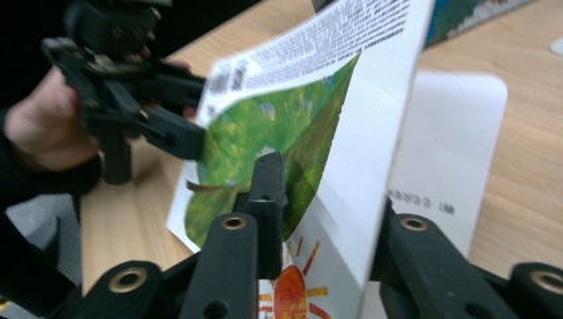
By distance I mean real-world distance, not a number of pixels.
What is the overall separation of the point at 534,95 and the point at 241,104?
20.1 centimetres

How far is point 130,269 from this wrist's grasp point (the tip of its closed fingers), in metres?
0.068

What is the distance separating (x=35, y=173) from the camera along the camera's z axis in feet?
0.893

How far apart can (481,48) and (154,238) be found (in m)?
0.323

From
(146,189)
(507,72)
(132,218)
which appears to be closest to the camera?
(507,72)

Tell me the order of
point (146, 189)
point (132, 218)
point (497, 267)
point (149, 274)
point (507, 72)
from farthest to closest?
1. point (146, 189)
2. point (132, 218)
3. point (507, 72)
4. point (497, 267)
5. point (149, 274)

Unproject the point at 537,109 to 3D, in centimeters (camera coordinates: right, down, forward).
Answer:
(17.0, -3.3, 18.9)

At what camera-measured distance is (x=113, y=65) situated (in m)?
0.217

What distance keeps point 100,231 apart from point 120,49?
0.167m

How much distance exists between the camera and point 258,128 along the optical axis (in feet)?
0.557

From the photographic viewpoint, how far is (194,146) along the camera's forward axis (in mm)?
180

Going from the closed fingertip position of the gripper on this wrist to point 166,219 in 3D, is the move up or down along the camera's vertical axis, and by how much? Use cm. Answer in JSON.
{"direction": "down", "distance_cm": 4.4}

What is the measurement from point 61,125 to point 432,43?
0.334 meters

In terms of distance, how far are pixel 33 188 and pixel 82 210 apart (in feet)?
0.156

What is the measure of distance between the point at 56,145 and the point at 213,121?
15.6cm

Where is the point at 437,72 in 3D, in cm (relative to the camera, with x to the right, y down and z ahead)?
(13.5, -7.5, 24.6)

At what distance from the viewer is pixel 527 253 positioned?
0.455 feet

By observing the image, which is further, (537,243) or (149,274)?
(537,243)

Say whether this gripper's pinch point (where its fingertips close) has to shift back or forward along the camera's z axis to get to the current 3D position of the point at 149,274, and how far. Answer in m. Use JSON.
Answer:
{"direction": "back", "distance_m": 0.054}

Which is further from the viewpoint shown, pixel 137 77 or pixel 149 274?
pixel 137 77

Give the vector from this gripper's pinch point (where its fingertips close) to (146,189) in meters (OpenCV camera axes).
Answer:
(-0.143, 0.021, 0.177)

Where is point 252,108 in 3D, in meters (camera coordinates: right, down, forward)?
(-0.017, -0.032, 0.177)

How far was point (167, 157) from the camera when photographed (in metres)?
0.314

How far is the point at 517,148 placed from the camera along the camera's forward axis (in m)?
0.176

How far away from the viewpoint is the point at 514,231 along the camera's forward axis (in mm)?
146

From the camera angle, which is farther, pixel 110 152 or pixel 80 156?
pixel 80 156

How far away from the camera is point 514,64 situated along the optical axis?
22.2cm
